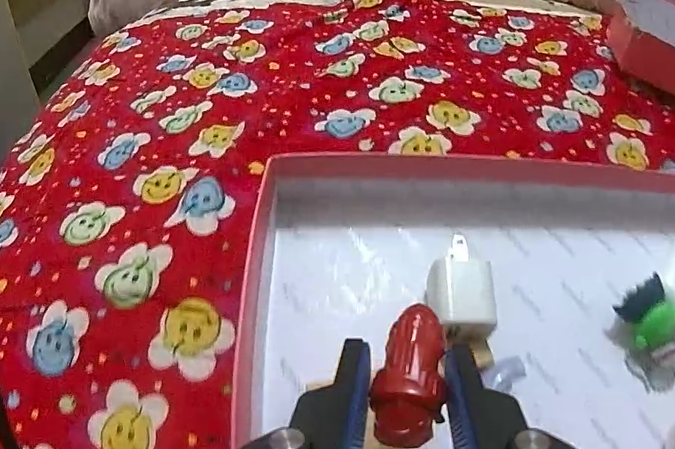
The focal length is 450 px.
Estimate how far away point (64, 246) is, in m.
0.193
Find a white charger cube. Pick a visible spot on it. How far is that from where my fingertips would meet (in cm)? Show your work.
Where the fingertips would meet: at (401, 356), depth: about 13.1 cm
White charger cube: at (462, 288), depth: about 17.7 cm
Forward = object depth - fingertip depth = 17.7 - 13.1 = 4.6 cm
Right of the fingertips: about 2.4 cm
Down from the fingertips: about -1.5 cm
Straight-line distance = sqrt(forward^2 + right^2 + down^2) = sqrt(4.6^2 + 2.4^2 + (-1.5)^2) = 5.4 cm
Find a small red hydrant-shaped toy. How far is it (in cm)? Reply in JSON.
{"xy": [412, 375], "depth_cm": 10.9}
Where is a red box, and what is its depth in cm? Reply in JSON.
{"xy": [250, 296], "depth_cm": 16.4}
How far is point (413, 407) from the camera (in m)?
0.105
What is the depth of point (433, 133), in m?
0.277
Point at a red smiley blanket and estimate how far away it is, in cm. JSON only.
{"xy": [141, 193], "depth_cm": 22.9}
